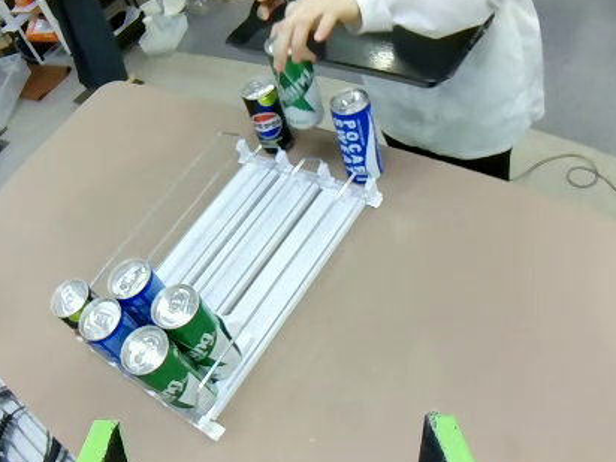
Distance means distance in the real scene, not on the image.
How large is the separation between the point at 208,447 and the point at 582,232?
517 mm

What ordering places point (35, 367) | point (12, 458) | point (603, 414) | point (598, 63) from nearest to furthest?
point (603, 414) < point (35, 367) < point (12, 458) < point (598, 63)

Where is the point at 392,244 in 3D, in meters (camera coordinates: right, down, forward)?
(0.106, 0.016, 0.675)

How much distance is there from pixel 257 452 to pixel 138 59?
281.3 cm

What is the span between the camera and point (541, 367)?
534mm

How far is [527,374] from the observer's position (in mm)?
533

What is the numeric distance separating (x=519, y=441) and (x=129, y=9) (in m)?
3.22

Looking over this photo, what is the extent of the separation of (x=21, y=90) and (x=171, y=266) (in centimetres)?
288.7

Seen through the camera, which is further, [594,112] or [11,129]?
[11,129]

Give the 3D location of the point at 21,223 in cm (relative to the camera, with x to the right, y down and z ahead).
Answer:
(-52.0, -1.8, 89.3)

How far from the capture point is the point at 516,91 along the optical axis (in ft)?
2.68

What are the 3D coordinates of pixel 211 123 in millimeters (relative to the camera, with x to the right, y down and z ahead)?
(-165, -187, 916)

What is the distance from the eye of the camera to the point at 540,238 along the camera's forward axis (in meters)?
0.63

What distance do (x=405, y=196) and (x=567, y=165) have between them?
134.0cm

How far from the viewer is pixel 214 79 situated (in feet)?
8.38

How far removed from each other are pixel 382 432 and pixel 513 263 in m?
0.25

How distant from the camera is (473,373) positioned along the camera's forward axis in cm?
55.0

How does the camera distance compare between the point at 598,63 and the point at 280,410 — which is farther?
the point at 598,63

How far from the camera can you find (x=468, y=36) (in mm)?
656

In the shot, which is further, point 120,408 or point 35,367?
point 35,367

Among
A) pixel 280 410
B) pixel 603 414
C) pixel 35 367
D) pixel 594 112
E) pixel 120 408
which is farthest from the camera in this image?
pixel 594 112

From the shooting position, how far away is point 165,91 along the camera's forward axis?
40.01 inches

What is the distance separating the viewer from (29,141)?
269.1cm
